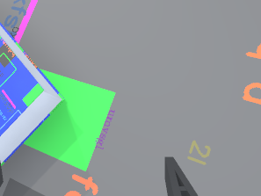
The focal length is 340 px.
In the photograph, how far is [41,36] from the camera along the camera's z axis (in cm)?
34.5

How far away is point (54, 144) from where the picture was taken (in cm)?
30.9

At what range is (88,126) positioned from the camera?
0.990 ft

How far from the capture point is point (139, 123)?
0.938 feet
